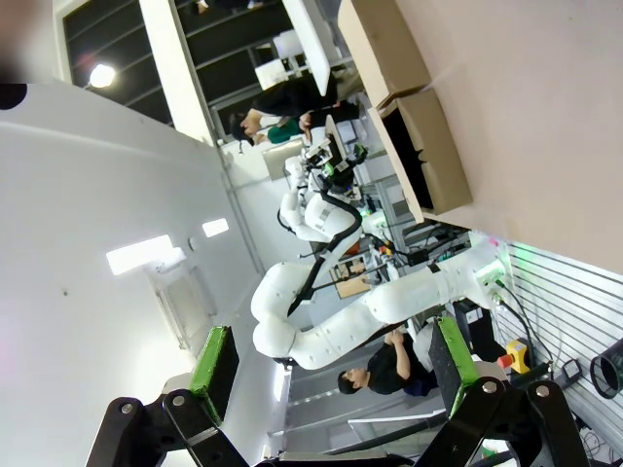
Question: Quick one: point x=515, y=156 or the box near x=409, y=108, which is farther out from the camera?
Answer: the box near x=409, y=108

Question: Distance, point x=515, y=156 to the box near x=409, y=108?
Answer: approximately 25 cm

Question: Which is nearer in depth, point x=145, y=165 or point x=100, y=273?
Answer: point x=100, y=273

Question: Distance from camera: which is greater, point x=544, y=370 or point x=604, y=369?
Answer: point x=544, y=370

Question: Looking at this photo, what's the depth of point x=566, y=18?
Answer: approximately 23 cm

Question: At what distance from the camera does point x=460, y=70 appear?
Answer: approximately 50 cm

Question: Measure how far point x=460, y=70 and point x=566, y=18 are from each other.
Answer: approximately 27 cm

